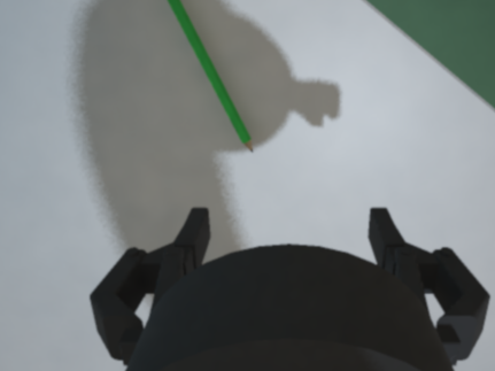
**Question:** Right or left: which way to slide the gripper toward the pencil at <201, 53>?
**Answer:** left

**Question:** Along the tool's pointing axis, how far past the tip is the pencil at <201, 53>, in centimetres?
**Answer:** 9.8 cm

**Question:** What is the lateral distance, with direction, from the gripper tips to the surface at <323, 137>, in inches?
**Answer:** right 1.0 in

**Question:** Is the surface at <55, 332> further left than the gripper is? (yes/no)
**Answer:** yes

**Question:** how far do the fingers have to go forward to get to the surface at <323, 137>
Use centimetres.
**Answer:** 10.5 cm

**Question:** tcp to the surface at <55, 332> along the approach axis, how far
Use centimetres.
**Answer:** 10.3 cm

